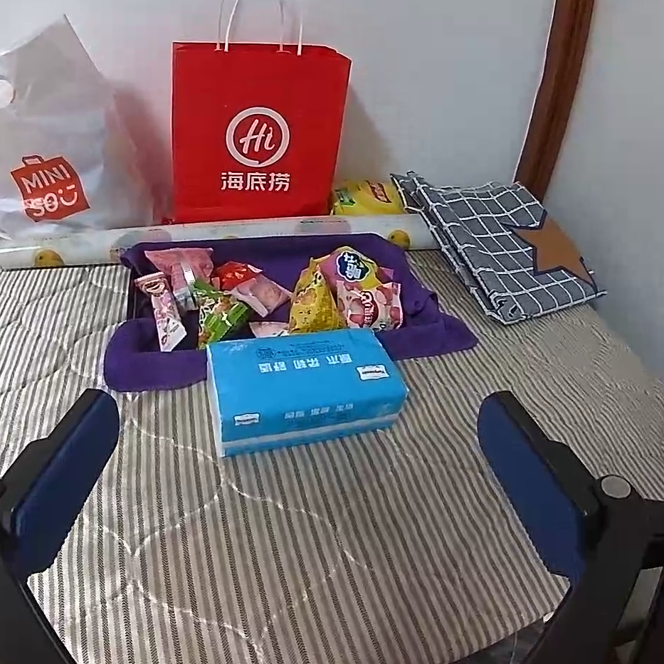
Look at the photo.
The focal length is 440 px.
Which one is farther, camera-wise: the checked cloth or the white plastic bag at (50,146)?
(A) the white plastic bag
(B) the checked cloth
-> (B)
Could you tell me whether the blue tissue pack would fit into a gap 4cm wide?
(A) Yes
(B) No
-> (B)
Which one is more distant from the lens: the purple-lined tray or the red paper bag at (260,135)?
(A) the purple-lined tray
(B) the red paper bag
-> (B)
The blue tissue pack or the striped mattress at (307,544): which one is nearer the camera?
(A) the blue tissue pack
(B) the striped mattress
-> (B)
